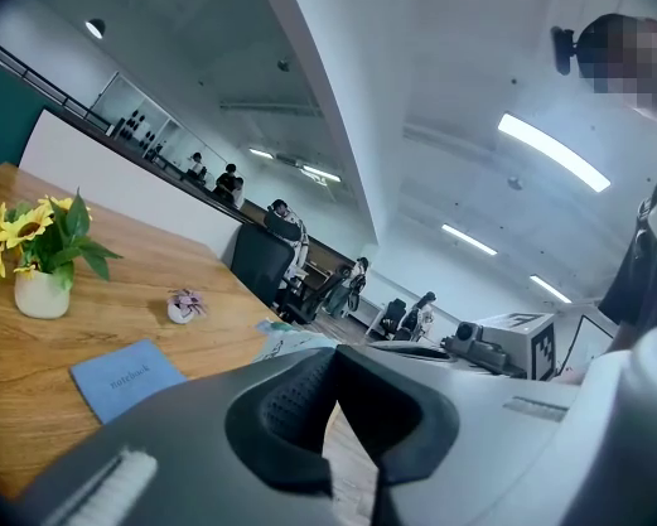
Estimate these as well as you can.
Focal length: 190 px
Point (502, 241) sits 324 centimeters from the camera.
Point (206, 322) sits 44 centimeters from the camera.
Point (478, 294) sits 393 centimeters from the camera.
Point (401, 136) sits 256 centimeters from the camera.
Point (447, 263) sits 430 centimeters from the camera.
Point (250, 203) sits 531 centimeters from the camera.
